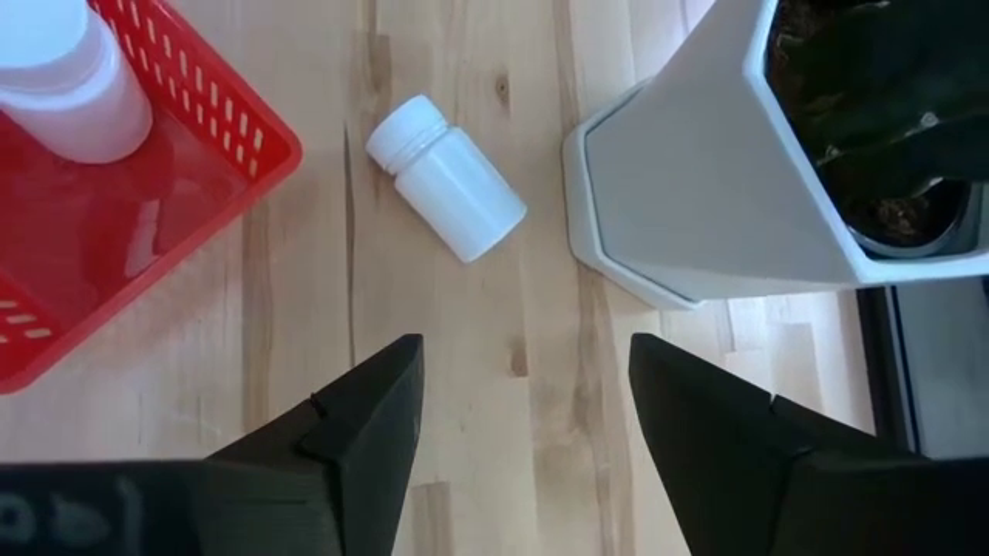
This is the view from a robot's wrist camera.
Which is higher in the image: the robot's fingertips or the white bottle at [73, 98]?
the white bottle at [73, 98]
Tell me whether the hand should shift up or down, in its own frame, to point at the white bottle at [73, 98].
up
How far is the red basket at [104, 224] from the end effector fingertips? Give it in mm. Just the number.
186
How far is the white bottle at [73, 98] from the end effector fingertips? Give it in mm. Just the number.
159
